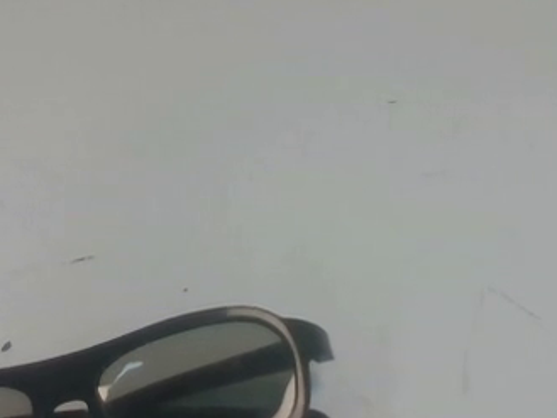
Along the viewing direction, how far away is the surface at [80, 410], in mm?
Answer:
325 millimeters
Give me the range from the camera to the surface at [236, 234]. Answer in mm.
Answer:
391 millimeters
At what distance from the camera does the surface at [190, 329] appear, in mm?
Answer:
298 millimeters
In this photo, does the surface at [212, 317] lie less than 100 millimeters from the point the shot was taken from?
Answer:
no
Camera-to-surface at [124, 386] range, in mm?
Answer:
294 millimeters
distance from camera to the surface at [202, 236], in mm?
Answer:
394 millimeters
